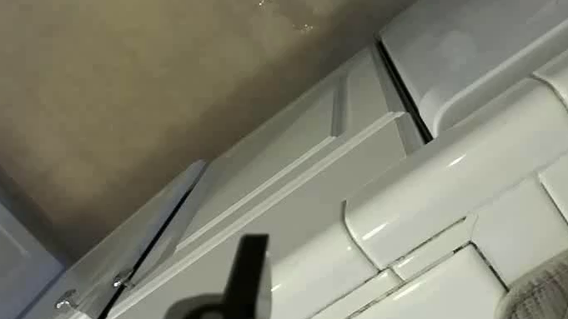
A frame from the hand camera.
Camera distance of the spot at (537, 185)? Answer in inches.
14.9 in.
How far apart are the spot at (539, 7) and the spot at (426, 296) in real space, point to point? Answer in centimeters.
~28.1 cm
